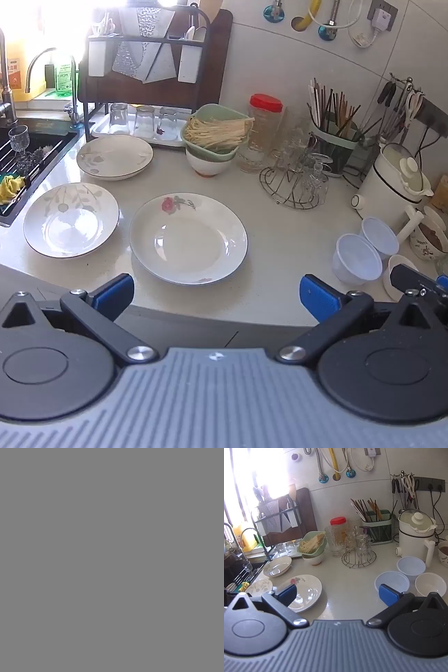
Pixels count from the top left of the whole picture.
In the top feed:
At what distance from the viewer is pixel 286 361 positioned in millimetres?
59

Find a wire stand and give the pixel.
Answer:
[297,180]

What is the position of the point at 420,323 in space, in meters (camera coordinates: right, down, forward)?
(0.073, 0.038, 0.071)

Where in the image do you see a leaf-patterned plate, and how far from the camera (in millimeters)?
(71, 221), 426 millimeters

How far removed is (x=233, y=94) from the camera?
681mm

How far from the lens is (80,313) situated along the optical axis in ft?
0.246

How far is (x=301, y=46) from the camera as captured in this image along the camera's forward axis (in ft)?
1.867

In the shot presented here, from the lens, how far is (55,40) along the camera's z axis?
57.8 cm

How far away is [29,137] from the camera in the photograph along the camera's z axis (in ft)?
2.007

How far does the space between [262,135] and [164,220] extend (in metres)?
0.320

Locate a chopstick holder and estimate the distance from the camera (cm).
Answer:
[335, 148], 68.4 cm

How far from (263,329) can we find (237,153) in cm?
42.7

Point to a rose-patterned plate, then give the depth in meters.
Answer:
(189, 238), 0.461 meters

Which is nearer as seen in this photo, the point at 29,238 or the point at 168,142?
the point at 29,238

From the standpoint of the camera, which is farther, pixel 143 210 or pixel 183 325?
pixel 143 210

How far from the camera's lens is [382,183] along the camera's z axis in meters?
0.556

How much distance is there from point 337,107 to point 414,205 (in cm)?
33.9

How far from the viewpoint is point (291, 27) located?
0.533 meters

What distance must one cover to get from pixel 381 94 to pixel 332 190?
345 mm

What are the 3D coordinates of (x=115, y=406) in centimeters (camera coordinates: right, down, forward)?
(-2.2, 3.8, 4.0)

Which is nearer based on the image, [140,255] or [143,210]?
[140,255]
